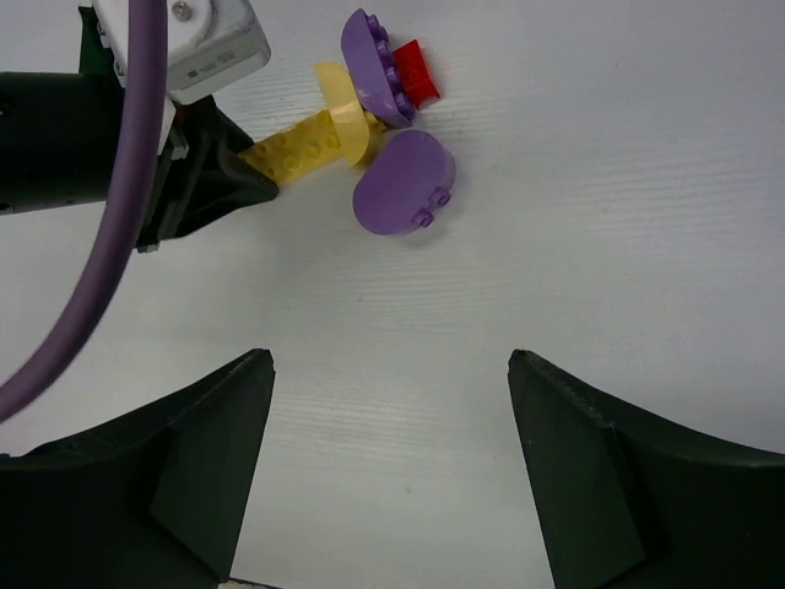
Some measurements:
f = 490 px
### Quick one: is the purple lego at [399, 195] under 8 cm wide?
yes

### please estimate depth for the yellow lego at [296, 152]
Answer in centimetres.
30.3 cm

